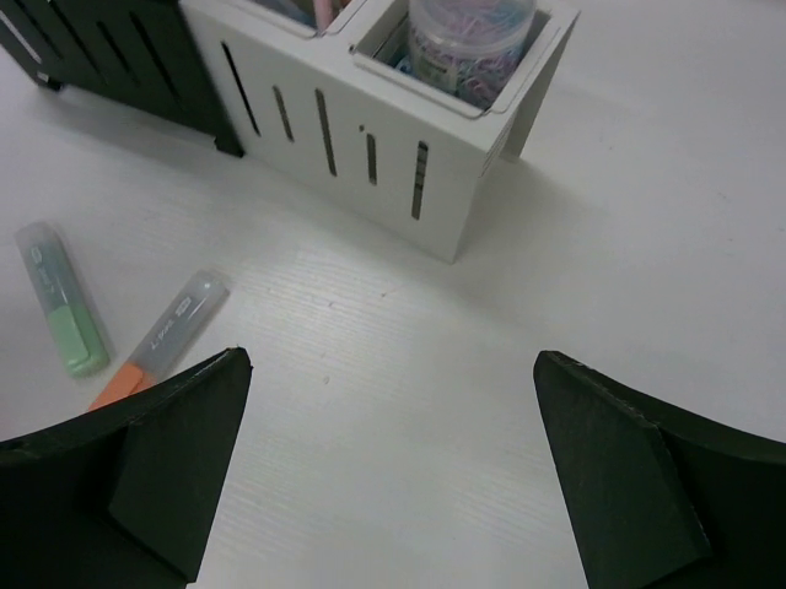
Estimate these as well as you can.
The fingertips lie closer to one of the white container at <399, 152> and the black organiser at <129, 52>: the white container.
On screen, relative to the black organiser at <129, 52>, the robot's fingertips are lower.
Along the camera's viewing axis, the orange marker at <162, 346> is 11.8 in out.
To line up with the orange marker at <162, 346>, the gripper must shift left.
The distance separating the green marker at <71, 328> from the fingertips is 9.7 in.
